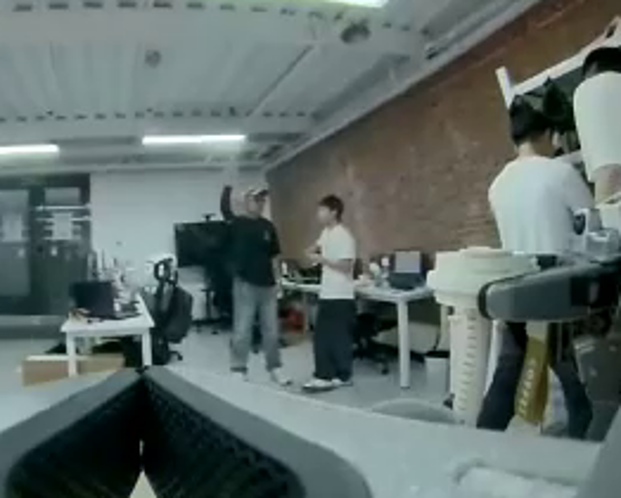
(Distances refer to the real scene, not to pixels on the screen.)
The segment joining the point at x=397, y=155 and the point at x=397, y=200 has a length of 0.46 m.
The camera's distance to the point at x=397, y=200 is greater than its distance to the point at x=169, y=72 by 1.14 m.
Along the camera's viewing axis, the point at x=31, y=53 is 1.93 m out.
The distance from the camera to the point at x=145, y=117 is 3.75 m.
